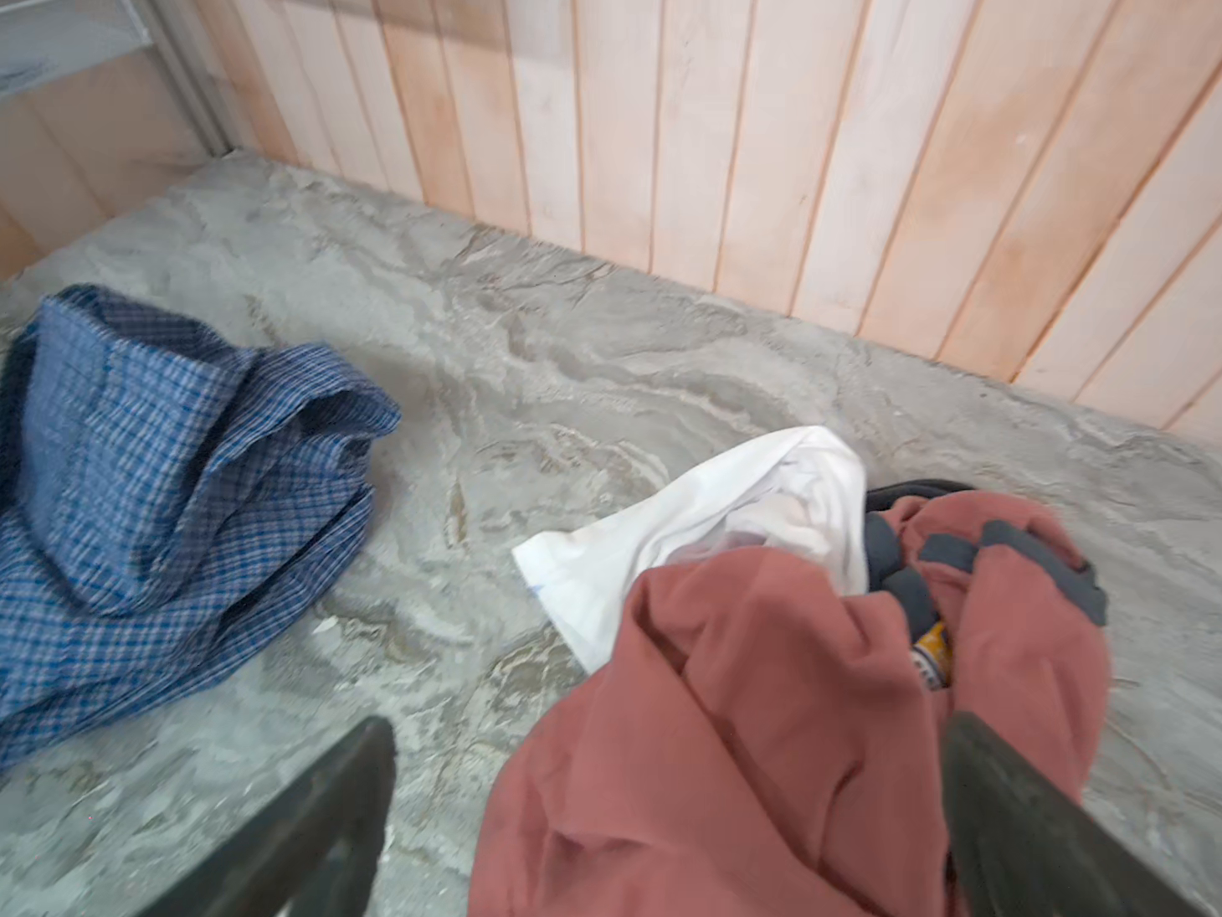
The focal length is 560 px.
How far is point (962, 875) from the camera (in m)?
0.089
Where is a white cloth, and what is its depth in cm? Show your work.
Pixel: (802, 482)
Opposite edges: (535, 594), (864, 499)
Apparent size = √((864 − 535)² + (594 − 499)²) = 342 px
Real size ≈ 19.9 cm
Distance = focal length × real size ÷ apparent size = 560 × 19.9 ÷ 342 = 32.6 cm
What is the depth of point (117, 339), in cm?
24.9
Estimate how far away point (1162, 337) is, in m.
0.422
